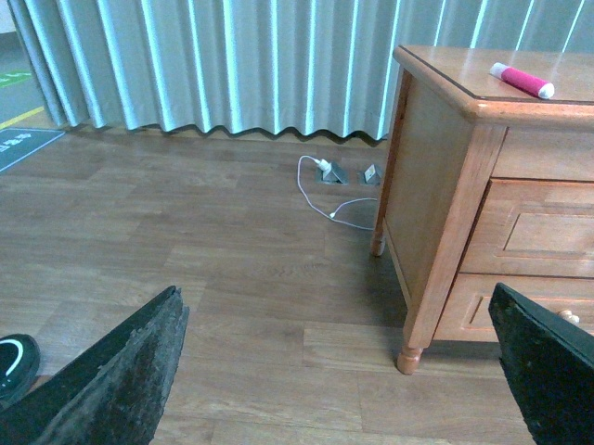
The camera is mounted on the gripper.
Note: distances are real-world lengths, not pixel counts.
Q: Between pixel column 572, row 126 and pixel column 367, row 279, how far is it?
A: roughly 0.6 m
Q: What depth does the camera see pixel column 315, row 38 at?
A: roughly 1.5 m
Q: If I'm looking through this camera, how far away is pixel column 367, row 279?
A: roughly 0.9 m
